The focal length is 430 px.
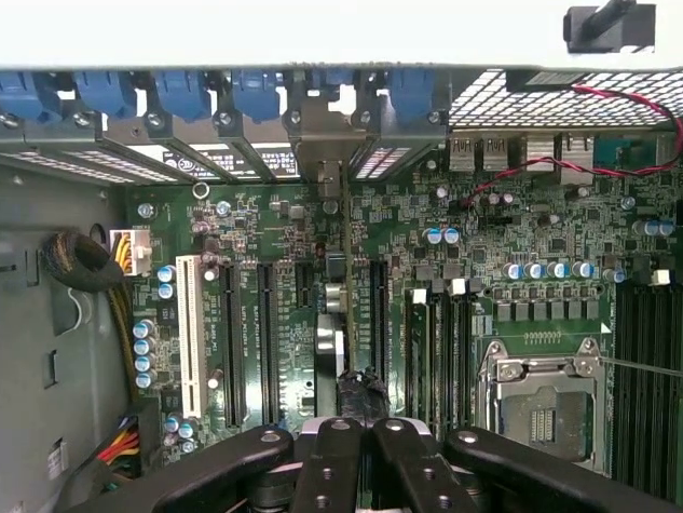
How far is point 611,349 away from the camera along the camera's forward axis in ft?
0.810

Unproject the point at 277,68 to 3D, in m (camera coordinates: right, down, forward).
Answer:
(-0.013, -0.038, 0.085)

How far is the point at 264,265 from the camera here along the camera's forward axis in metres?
0.230

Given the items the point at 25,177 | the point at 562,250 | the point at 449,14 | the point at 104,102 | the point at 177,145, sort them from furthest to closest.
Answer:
the point at 562,250 > the point at 25,177 > the point at 177,145 > the point at 104,102 > the point at 449,14

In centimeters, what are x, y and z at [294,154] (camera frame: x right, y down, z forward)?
(-1.8, -3.8, 15.8)

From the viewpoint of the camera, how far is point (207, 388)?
233 mm

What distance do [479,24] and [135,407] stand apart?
0.229m

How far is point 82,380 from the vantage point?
19.4cm

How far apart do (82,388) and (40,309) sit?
0.157 ft

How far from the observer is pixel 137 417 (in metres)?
0.213

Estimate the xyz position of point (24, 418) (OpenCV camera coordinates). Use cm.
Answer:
(-12.0, 6.1, 15.7)

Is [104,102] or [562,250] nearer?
[104,102]

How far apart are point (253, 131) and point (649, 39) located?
0.100 m

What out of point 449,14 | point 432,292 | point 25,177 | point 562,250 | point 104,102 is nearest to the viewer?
point 449,14

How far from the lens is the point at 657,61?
0.088 metres

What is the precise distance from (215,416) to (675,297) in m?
0.272

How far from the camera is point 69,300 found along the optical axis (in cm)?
18.6

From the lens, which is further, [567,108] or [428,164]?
[428,164]

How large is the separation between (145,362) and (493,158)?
0.213 metres

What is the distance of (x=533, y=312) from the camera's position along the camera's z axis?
240 millimetres

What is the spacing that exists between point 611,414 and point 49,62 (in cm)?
30.4

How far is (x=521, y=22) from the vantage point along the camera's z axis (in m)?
0.085

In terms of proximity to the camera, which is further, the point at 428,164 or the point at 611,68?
the point at 428,164
